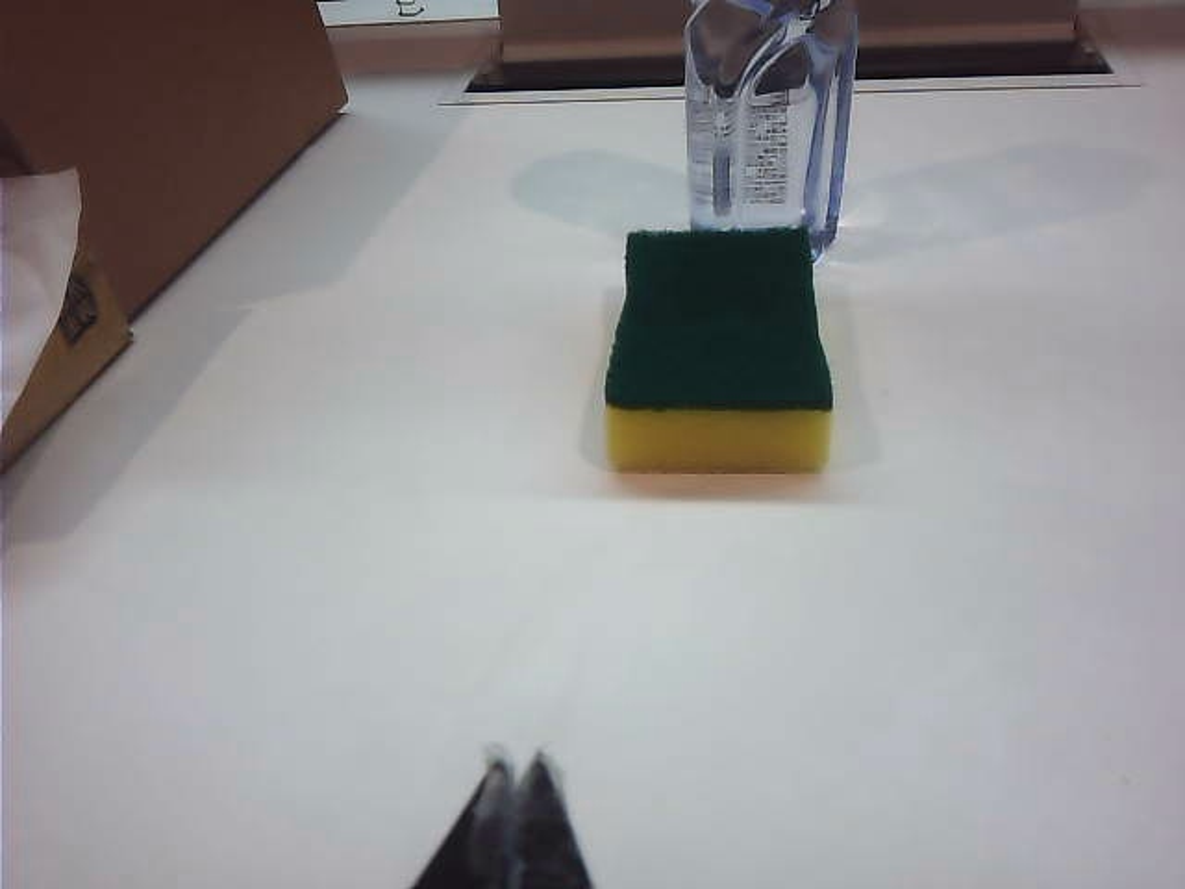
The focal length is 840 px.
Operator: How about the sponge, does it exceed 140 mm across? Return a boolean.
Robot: False
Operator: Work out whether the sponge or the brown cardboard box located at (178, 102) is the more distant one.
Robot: The brown cardboard box.
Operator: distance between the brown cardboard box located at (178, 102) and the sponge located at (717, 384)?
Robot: Approx. 294 mm.
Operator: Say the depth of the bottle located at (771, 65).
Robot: Approx. 298 mm.
